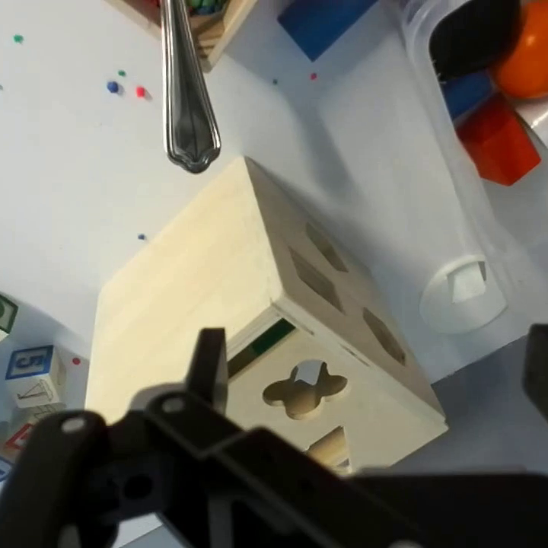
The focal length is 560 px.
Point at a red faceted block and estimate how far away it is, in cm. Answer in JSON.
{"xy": [499, 144], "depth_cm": 32.6}
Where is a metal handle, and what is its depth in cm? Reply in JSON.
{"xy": [191, 113], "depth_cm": 24.3}
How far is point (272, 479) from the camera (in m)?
0.086
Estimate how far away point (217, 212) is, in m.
0.318
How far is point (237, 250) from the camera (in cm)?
27.6
